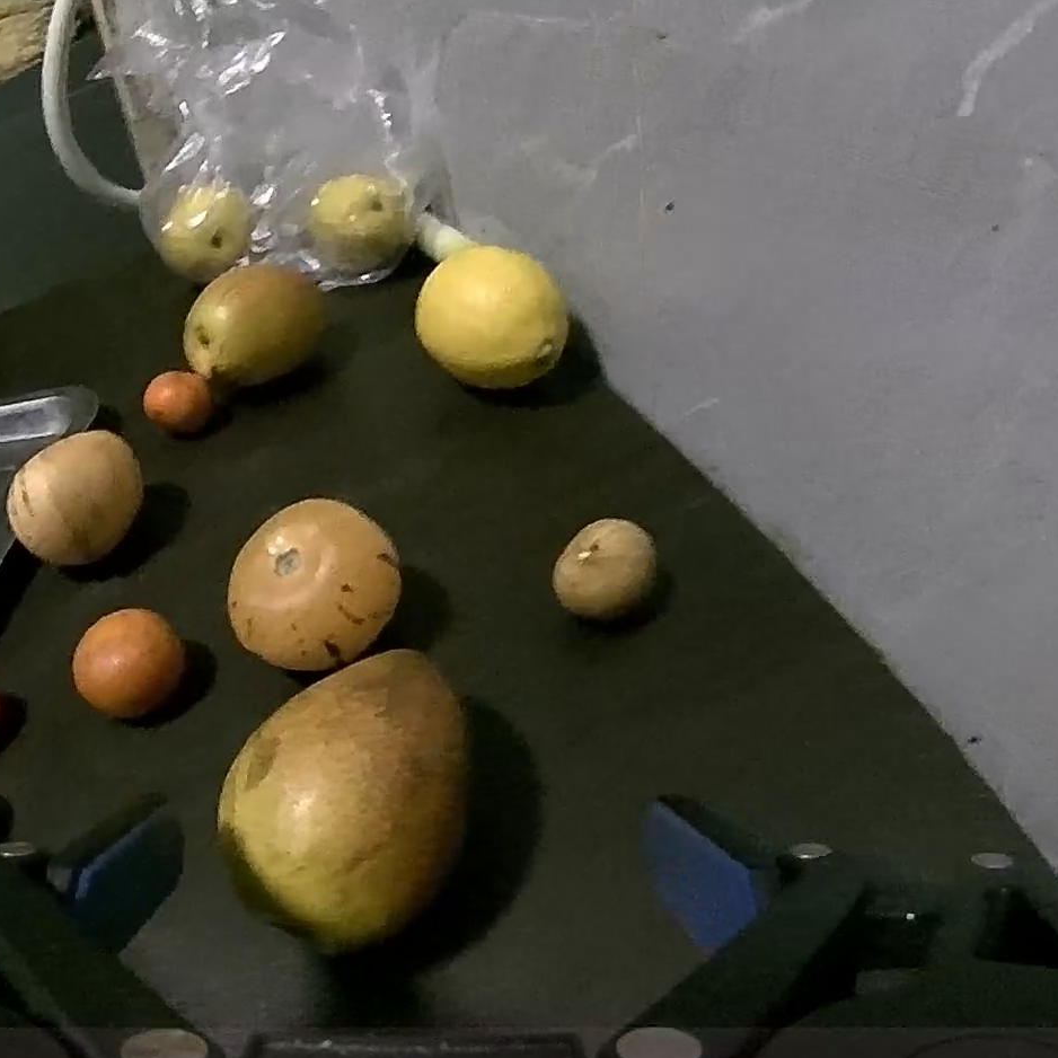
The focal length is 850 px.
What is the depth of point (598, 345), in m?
0.32
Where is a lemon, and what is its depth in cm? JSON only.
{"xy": [488, 308], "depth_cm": 29.2}
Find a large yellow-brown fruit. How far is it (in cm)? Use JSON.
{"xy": [344, 796], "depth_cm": 15.4}
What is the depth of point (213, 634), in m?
0.26
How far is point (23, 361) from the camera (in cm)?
44.6
